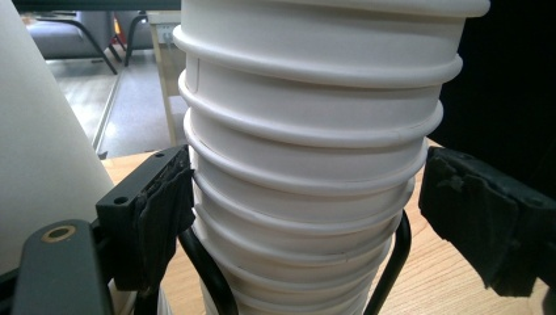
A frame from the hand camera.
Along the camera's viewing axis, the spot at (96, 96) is 2271 millimeters out.
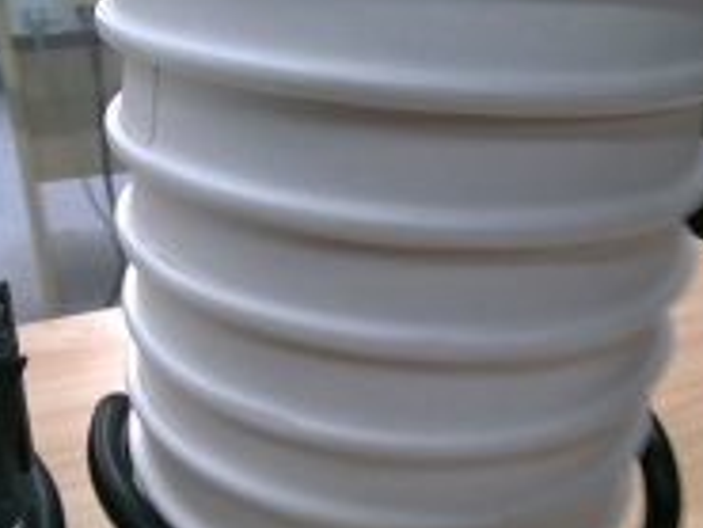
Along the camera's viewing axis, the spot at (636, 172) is 93 millimeters out.
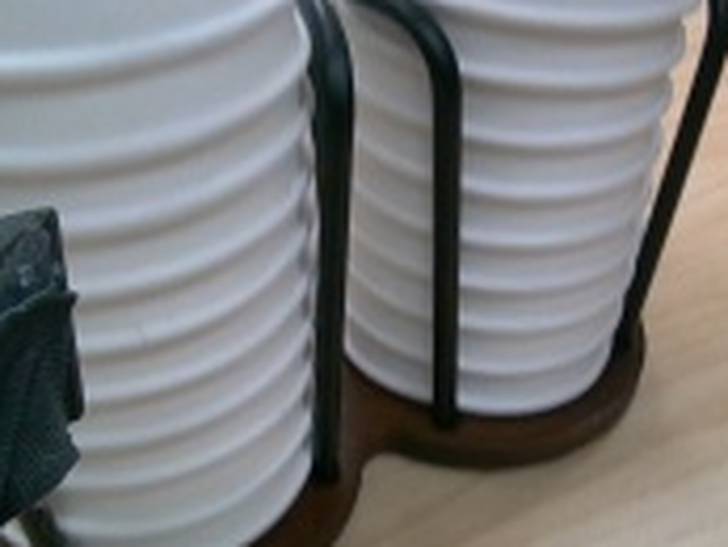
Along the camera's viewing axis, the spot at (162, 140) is 148 millimeters out.
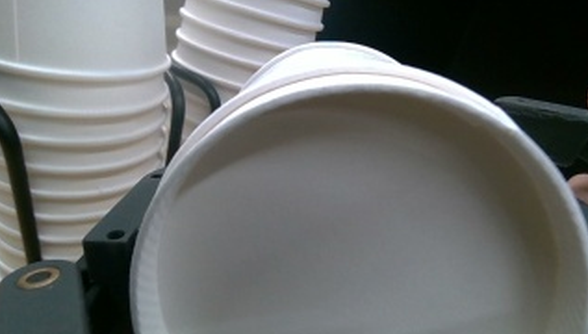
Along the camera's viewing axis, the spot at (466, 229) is 75 millimeters out.
